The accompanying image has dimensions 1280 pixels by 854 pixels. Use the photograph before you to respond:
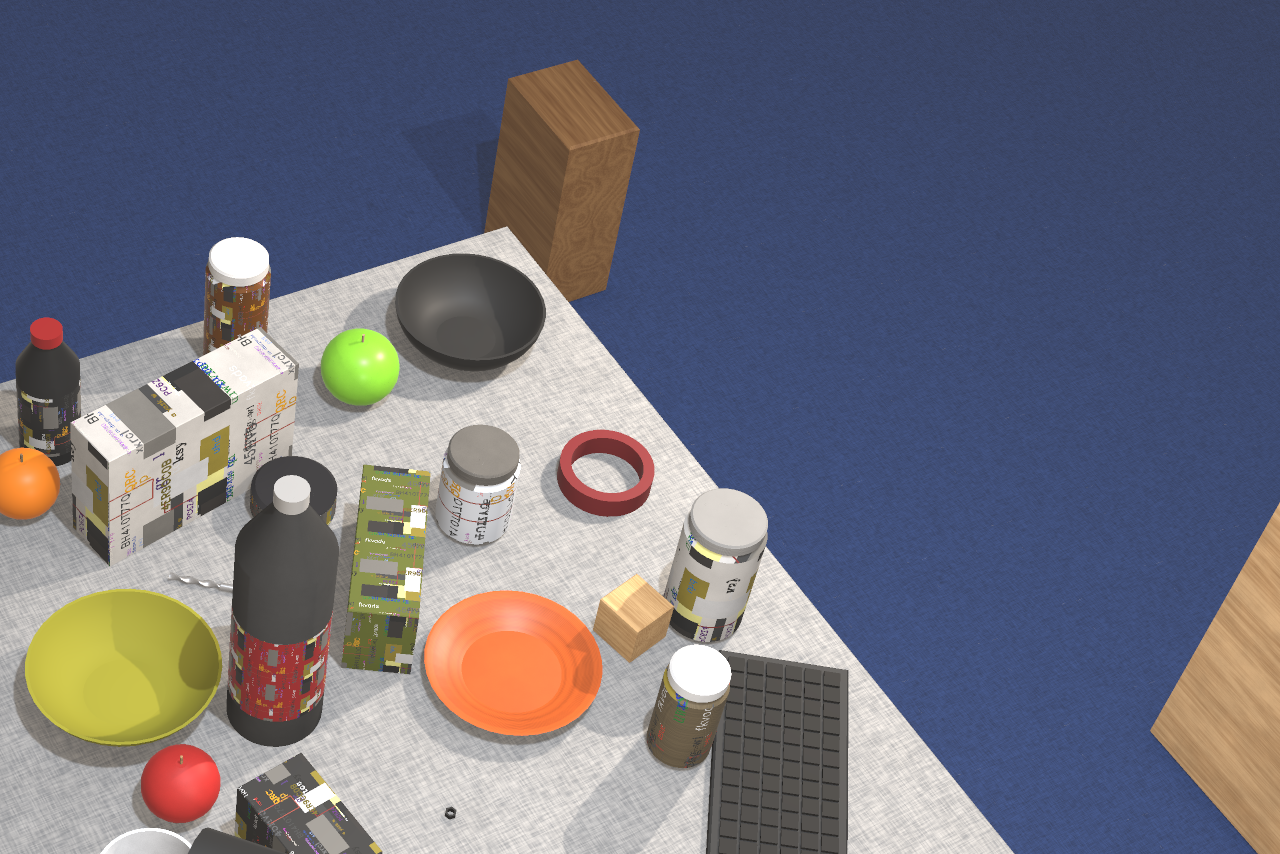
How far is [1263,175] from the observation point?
14.207 feet

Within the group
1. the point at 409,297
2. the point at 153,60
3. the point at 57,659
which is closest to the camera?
the point at 57,659

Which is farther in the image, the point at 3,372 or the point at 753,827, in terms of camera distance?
the point at 3,372

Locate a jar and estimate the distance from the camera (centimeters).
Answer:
(689, 706), 205.3 centimeters

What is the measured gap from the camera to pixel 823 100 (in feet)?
13.984

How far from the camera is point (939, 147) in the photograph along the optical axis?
422.4 centimetres

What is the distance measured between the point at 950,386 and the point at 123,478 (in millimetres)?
1970

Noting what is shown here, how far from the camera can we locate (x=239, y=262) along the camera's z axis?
2274mm

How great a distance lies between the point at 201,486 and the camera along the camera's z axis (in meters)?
2.203

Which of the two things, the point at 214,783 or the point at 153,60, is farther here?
the point at 153,60

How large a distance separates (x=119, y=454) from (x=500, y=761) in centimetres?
45.0

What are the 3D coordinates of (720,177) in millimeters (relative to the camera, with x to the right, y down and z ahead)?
(144, -448, 4061)

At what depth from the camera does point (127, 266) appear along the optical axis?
12.027ft

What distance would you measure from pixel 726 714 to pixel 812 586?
1.301 m

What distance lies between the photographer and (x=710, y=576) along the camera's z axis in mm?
2156

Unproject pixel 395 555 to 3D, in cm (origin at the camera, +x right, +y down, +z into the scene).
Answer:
(-23.0, 12.1, 213.1)

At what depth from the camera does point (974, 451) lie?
12.137 feet

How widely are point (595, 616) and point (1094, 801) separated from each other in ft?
4.232
